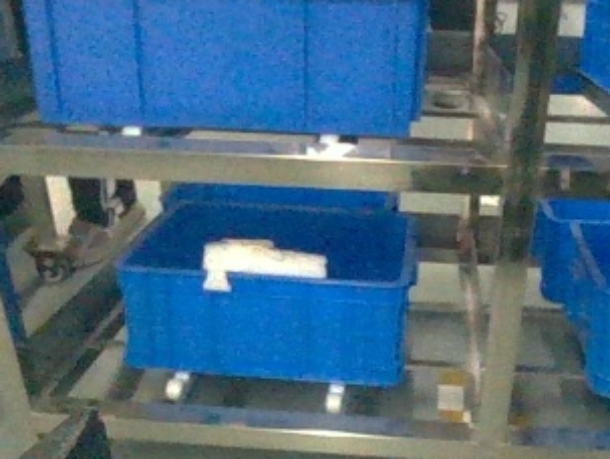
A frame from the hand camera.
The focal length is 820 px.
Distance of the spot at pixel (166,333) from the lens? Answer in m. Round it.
Approximately 1.21 m.
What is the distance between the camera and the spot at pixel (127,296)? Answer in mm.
Approximately 1196 mm.
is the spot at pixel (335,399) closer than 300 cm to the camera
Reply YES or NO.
YES.
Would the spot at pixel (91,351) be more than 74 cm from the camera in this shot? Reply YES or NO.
YES.
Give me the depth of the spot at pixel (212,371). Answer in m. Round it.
Estimated at 1.22 m.
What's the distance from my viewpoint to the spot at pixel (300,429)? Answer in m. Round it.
1.12 m, roughly.
